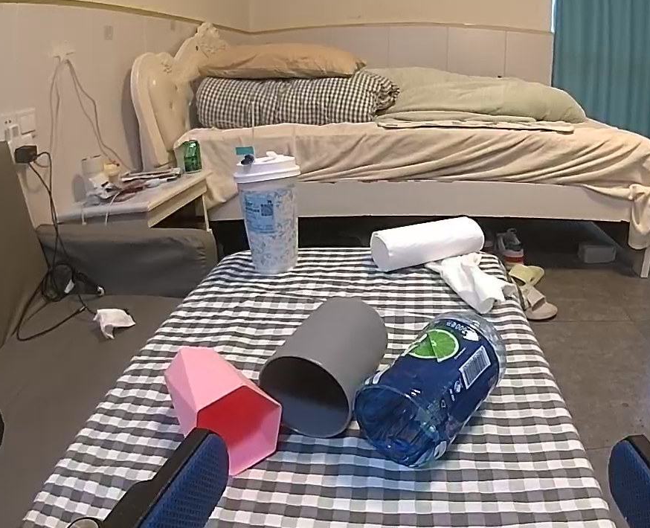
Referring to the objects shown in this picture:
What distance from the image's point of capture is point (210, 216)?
179.0 cm

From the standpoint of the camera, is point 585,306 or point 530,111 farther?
point 530,111

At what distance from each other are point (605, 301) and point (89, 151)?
194.2 centimetres

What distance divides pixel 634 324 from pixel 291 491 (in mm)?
1450

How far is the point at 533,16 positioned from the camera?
259.8 cm

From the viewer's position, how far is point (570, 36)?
2.59 metres

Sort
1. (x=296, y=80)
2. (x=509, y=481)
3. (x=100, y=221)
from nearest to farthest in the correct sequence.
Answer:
(x=509, y=481), (x=100, y=221), (x=296, y=80)

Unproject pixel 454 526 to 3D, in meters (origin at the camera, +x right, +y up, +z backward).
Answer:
(0.068, -0.151, -0.224)

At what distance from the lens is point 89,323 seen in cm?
94.5

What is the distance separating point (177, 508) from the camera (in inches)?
3.30

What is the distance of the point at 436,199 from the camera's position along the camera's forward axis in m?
1.64

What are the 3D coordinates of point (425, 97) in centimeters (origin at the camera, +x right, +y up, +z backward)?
(44.3, 79.3, -203.8)

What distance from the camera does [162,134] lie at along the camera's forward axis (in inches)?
69.21

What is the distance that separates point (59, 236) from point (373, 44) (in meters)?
2.47

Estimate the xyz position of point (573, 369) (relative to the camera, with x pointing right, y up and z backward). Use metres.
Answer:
(0.674, -0.287, -1.104)

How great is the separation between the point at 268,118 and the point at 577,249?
4.808 ft

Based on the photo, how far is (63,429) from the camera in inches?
24.59

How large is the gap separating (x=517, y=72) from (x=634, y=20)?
1044 millimetres

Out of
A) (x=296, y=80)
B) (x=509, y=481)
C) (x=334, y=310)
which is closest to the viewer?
(x=509, y=481)

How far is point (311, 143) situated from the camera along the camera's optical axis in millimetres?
1683

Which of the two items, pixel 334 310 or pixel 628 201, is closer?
pixel 334 310

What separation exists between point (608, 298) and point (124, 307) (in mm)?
1568

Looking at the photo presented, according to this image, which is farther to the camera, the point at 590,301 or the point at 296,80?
the point at 296,80
